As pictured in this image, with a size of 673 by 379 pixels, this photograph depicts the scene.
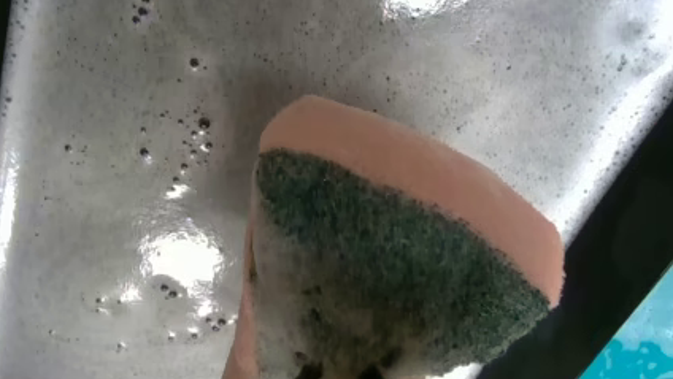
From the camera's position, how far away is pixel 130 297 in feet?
0.578

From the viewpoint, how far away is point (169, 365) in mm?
189

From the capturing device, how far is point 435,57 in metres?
0.142

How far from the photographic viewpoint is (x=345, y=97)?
148 mm

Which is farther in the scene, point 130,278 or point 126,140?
point 130,278

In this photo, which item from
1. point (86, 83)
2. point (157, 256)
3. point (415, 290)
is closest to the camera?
point (415, 290)

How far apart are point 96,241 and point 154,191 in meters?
0.029

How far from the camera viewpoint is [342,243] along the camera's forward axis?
0.304 ft

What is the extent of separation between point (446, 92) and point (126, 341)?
0.461ft

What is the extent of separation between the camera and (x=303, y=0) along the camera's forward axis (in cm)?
13.7

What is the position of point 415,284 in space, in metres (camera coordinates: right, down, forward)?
(0.014, 0.017, 0.091)

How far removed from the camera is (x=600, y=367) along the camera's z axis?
19.4 cm

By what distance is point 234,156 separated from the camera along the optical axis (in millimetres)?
155

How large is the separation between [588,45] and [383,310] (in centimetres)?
9.9

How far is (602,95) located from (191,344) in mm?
158

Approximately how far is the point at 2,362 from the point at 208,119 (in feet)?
0.413

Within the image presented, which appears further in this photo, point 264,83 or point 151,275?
point 151,275

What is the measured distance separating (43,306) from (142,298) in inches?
1.39

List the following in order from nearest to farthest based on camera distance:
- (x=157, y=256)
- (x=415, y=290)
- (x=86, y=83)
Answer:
1. (x=415, y=290)
2. (x=86, y=83)
3. (x=157, y=256)

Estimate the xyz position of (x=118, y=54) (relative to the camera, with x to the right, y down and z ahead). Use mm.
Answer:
(-60, -37, 143)

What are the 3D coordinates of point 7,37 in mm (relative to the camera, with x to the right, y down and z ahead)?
(-88, -41, 139)

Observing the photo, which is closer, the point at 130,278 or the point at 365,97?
the point at 365,97

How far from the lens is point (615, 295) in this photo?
145 mm
